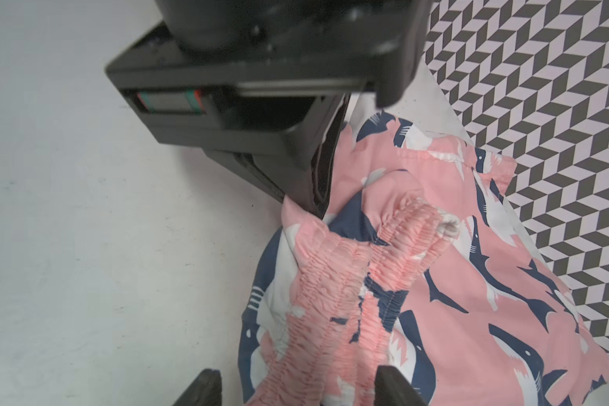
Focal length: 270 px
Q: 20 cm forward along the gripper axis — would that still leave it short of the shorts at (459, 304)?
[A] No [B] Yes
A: A
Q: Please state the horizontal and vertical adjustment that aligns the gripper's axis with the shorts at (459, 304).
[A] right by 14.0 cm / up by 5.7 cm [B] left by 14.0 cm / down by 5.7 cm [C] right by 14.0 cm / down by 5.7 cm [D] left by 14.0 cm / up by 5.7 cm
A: C
